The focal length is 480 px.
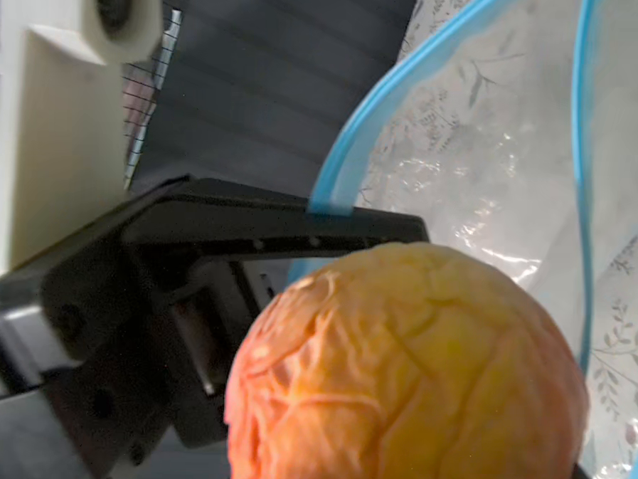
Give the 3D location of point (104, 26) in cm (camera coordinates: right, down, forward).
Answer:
(-5.1, -5.0, 12.9)

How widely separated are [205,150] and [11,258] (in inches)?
22.39

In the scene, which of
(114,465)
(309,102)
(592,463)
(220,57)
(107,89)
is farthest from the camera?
(309,102)

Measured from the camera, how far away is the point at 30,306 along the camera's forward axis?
11.2cm

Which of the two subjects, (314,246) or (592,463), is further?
(592,463)

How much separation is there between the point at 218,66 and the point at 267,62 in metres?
0.064

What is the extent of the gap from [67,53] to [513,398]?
0.131 m

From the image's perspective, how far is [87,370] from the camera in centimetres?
12.6

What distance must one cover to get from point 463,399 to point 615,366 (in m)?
0.236

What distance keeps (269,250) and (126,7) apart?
0.231 ft

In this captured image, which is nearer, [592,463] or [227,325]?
[227,325]

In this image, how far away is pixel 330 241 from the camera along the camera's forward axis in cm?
13.1

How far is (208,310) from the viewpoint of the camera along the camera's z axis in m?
0.144

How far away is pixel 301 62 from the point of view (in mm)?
690

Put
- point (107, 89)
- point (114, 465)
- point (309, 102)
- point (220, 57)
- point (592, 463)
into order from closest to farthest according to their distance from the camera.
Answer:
1. point (114, 465)
2. point (107, 89)
3. point (592, 463)
4. point (220, 57)
5. point (309, 102)

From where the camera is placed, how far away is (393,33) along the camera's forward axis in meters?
0.711

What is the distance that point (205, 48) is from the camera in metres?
0.657

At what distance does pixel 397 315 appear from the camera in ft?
0.238

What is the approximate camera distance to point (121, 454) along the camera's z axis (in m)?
0.132

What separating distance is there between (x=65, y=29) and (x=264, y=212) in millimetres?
59

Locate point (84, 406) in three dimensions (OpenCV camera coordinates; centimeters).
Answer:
(-5.1, 3.5, 12.4)

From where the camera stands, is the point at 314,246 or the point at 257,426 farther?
the point at 314,246

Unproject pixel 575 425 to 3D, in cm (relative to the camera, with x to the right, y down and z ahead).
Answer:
(4.2, 2.8, 7.3)
